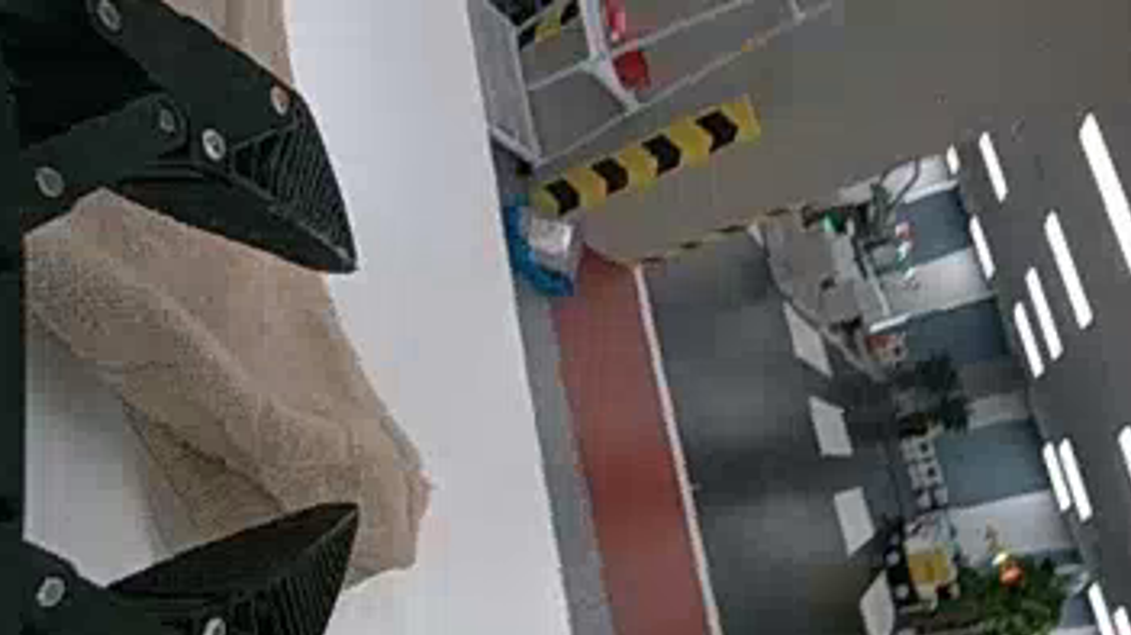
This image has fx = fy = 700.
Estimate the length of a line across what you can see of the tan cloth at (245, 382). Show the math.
Actual span ≈ 9.3 cm
Endpoints: (142, 443), (339, 328)
Span in pixels = √((339 − 142)² + (443 − 328)²) = 228 px
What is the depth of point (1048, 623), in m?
7.604
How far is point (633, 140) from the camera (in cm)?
226.3
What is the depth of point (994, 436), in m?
13.824
